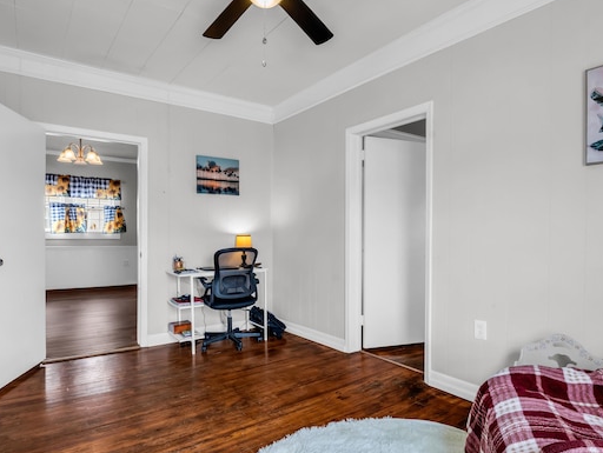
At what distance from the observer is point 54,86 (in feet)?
11.7

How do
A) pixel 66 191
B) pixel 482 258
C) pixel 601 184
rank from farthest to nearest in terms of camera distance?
pixel 66 191 → pixel 482 258 → pixel 601 184

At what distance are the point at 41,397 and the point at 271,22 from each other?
3054mm

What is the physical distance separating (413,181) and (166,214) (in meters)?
2.55

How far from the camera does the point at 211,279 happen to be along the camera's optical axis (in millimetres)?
4170

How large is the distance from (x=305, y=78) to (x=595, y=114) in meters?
2.52

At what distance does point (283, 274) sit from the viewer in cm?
448

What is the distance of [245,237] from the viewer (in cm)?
425

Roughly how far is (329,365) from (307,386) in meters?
0.49

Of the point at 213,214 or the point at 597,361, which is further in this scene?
the point at 213,214

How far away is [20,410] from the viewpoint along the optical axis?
2481mm

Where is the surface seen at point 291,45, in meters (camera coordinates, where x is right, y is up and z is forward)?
(-0.07, 1.43, 3.17)

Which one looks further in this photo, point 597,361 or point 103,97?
point 103,97

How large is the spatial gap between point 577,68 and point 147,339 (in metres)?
4.02

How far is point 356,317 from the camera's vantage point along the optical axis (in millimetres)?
3611

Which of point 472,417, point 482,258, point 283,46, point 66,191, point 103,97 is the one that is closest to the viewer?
point 472,417

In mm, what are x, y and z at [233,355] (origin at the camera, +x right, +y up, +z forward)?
(-624, -1207, 3567)

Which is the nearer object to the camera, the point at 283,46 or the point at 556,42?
the point at 556,42

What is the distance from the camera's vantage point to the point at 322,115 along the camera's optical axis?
3.97 meters

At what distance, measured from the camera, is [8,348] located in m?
2.91

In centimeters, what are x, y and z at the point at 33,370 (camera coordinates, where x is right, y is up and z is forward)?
(-220, -119, 322)

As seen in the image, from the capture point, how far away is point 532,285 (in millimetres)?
2218

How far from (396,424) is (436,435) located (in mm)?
236
